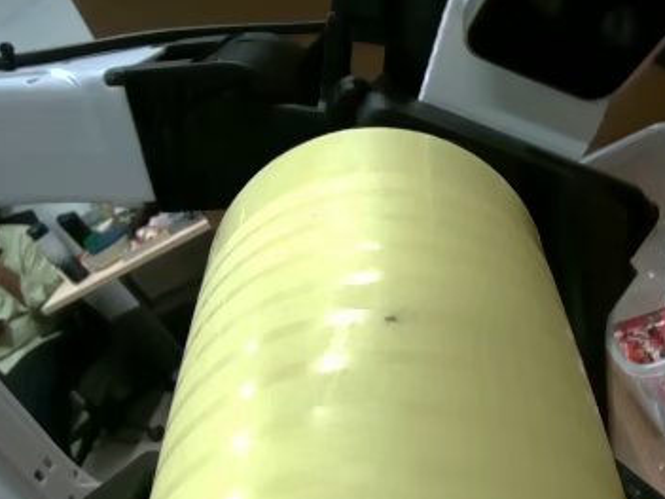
**Question:** Quick one: depth of the spot at pixel (273, 217) in cm? Round it.
**Answer:** 10 cm.

**Question:** which is deeper the spot at pixel (125, 393) or the spot at pixel (264, 219)
**Answer:** The spot at pixel (125, 393).

**Question:** Compute the norm of the vector from the spot at pixel (563, 444) to the spot at pixel (264, 219). Measure in cm. Round it.
**Answer:** 5 cm.

**Question:** Depth to the spot at pixel (313, 332), please. Measure in cm. Round it.
**Answer:** 8 cm.

**Question:** From this vantage point, how far off is the spot at pixel (122, 232) in cm? Round it.
**Answer:** 224 cm.

